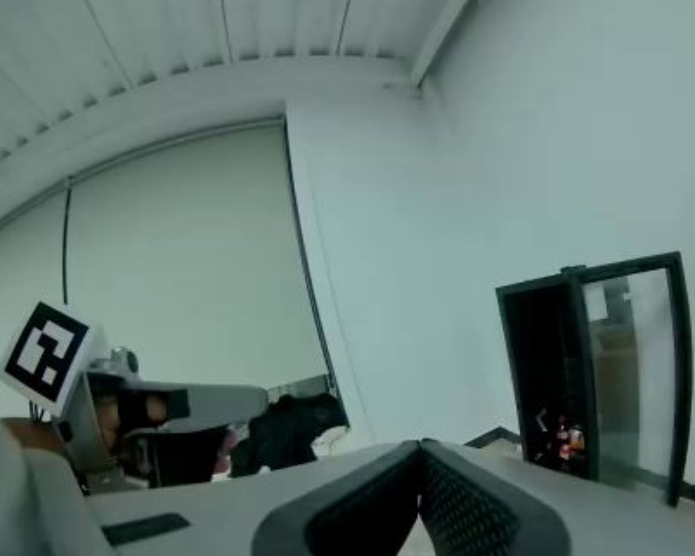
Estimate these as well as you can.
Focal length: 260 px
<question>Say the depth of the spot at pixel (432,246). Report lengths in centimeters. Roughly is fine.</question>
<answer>156 cm</answer>
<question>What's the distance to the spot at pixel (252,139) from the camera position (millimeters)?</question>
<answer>1725 mm</answer>
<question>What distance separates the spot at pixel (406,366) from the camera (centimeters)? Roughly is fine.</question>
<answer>142 cm</answer>
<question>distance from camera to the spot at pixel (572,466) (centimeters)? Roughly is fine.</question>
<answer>62 cm</answer>
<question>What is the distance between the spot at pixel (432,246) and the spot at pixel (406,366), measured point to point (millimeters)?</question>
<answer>752 mm</answer>
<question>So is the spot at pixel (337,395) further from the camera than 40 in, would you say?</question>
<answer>yes</answer>
